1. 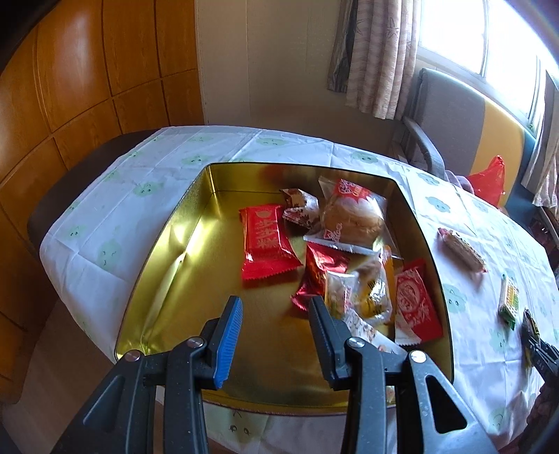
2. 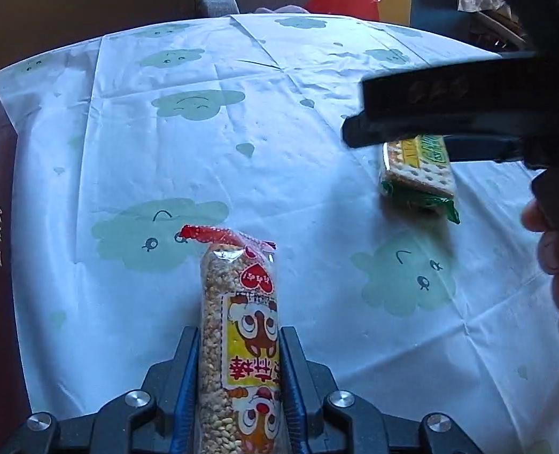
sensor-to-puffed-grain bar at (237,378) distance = 9.0 centimetres
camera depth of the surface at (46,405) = 9.0 centimetres
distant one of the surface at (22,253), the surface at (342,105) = The surface at (342,105)
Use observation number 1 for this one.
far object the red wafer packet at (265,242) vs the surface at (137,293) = The red wafer packet at (265,242)
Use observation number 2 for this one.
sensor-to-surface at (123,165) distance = 18.0 centimetres
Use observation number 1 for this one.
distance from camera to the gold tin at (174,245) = 22.6 centimetres
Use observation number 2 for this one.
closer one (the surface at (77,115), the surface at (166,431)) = The surface at (166,431)
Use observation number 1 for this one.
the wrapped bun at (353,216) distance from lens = 22.0 centimetres
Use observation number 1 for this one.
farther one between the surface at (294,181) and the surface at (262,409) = The surface at (294,181)
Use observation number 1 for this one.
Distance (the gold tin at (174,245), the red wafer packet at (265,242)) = 10.4 centimetres
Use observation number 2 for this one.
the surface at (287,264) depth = 15.1 centimetres
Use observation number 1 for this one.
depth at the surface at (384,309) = 17.5 centimetres
